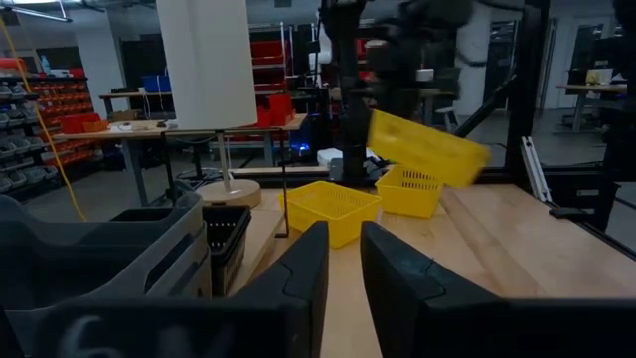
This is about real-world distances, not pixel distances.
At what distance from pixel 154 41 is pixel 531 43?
5.18 metres

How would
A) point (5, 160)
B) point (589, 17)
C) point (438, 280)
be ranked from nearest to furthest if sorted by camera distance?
point (438, 280), point (5, 160), point (589, 17)

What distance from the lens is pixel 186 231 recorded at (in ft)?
0.71

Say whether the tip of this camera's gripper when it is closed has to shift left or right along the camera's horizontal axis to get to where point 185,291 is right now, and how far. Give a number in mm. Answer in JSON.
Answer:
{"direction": "left", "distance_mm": 102}

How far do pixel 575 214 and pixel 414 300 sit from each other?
2.174 ft

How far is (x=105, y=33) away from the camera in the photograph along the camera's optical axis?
4516mm

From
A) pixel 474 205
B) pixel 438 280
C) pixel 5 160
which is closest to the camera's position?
pixel 438 280

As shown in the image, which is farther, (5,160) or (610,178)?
(5,160)

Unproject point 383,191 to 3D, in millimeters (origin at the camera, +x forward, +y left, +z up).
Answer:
(620, -120, -18)

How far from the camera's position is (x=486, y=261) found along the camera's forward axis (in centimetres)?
45.8

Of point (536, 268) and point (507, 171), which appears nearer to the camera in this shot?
point (536, 268)

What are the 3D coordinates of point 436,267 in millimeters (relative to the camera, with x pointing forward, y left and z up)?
(73, -26, -19)

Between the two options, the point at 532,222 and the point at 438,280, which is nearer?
the point at 438,280

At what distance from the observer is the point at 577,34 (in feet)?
14.06

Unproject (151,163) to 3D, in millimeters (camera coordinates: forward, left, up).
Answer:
(3679, 1943, 210)

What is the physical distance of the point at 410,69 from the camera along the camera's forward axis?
46.4 cm

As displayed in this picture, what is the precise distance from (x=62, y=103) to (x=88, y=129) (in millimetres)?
1772

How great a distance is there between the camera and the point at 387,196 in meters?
0.62

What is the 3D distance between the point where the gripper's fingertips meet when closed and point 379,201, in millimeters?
433

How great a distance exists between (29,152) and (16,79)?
825mm

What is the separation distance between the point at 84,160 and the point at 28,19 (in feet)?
7.78

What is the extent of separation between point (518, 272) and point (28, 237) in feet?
1.79

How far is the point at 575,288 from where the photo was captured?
39.2 centimetres

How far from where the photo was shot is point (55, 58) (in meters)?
4.50

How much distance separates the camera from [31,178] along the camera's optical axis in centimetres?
340.4

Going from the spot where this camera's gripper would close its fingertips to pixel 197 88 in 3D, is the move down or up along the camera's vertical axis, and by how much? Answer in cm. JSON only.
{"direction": "up", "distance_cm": 19.6}

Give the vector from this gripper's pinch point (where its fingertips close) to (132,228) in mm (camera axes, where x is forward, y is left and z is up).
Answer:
(181, 181, -23)
